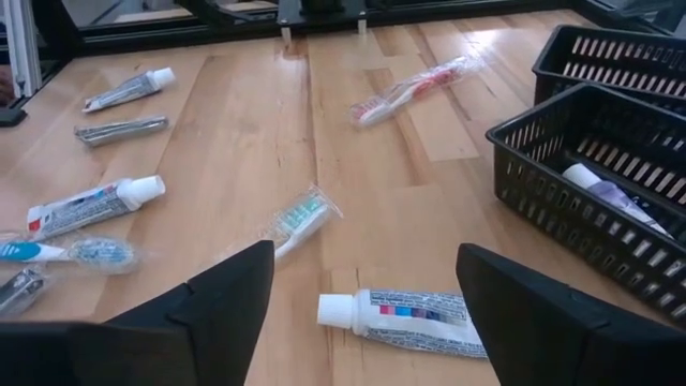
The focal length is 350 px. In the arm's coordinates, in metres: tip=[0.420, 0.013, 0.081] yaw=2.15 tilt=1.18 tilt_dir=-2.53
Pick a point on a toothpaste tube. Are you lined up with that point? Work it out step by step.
Toothpaste tube: pixel (402, 314)
Going straight down, the gripper lands at: (374, 369)
Offset right in the image ≈ 0.015 m
Offset up in the image ≈ 0.019 m
Image right, in the arm's axes = (cos(yaw), sin(yaw)) = (cos(2.15), sin(2.15)) = (-0.547, 0.837)
Image up, in the arm's axes = (-sin(yaw), cos(yaw)) = (-0.837, -0.547)
Move = offset right * image right + offset up * image up = 0.015 * (-0.547, 0.837) + 0.019 * (-0.837, -0.547) = (-0.024, 0.002) m
New position = tip + move = (0.420, 0.013) + (-0.024, 0.002) = (0.396, 0.015) m
Distance to move = sqrt((-0.024)^2 + 0.002^2) = 0.024 m
Lined up (within 0.02 m)? 0.024 >= 0.02, so no
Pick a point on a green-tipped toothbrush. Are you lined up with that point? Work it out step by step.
Green-tipped toothbrush: pixel (302, 219)
Going straight down, the gripper lands at: (374, 369)
Offset right in the image ≈ -0.042 m
Offset up in the image ≈ 0.088 m
Image right, in the arm's axes = (cos(yaw), sin(yaw)) = (cos(2.15), sin(2.15)) = (-0.547, 0.837)
Image up, in the arm's axes = (-sin(yaw), cos(yaw)) = (-0.837, -0.547)
Move = offset right * image right + offset up * image up = -0.042 * (-0.547, 0.837) + 0.088 * (-0.837, -0.547) = (-0.051, -0.083) m
New position = tip + move = (0.420, 0.013) + (-0.051, -0.083) = (0.369, -0.070) m
Distance to move = sqrt((-0.051)^2 + (-0.083)^2) = 0.097 m
Lined up (within 0.02 m)? 0.097 >= 0.02, so no
